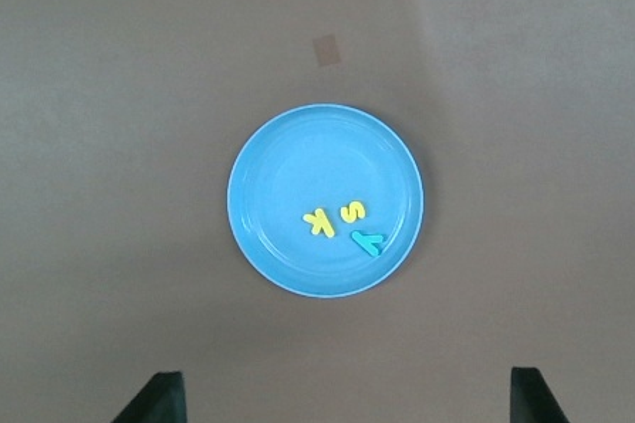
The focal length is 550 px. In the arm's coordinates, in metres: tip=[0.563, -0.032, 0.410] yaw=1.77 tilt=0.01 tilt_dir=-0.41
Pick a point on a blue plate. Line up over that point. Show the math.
Blue plate: pixel (328, 158)
Going straight down, the gripper lands at: (378, 194)
Offset right in the picture ≈ -0.050 m
Offset up in the picture ≈ 0.039 m
Picture right, in the arm's axes = (cos(yaw), sin(yaw)) = (cos(1.77), sin(1.77)) = (-0.198, 0.980)
Picture up, in the arm's axes = (-sin(yaw), cos(yaw)) = (-0.980, -0.198)
Move = offset right × picture right + offset up × picture up = -0.050 × (-0.198, 0.980) + 0.039 × (-0.980, -0.198) = (-0.028, -0.057) m
New position = tip + move = (0.563, -0.032) + (-0.028, -0.057) = (0.535, -0.089) m
Length of the move = √((-0.028)² + (-0.057)²) = 0.064 m
Lined up already (within 0.02 m)? 0.064 ≥ 0.02, so no
